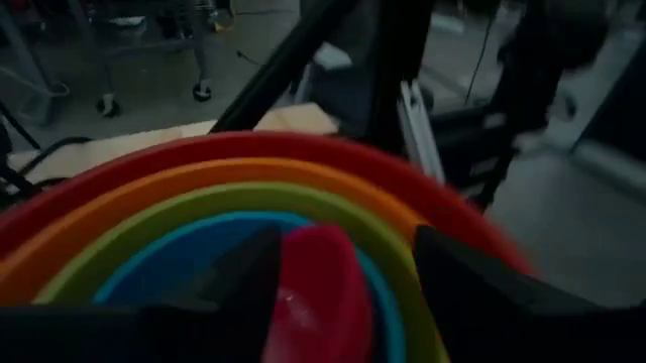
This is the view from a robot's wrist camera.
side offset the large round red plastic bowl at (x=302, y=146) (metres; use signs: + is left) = 0.029
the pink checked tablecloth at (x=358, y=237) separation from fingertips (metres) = no pink checked tablecloth visible
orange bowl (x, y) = (x=252, y=173)
